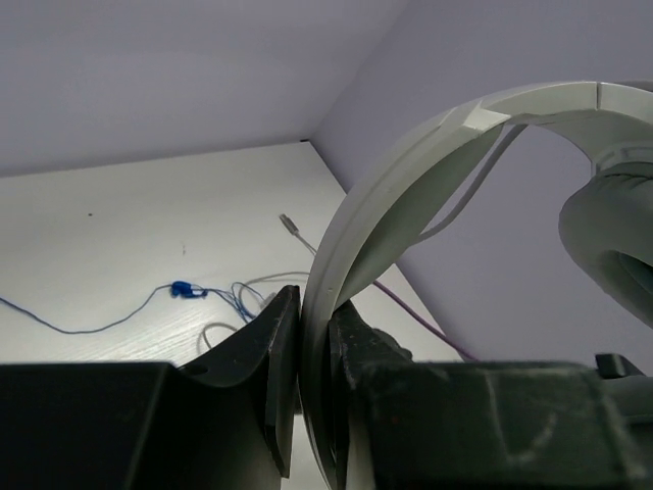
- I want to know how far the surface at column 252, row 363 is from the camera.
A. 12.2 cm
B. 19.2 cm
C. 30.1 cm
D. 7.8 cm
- D
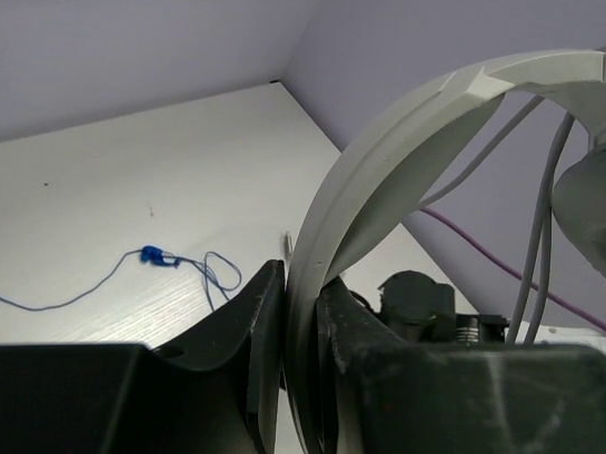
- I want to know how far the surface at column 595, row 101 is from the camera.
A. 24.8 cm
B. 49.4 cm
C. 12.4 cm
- C
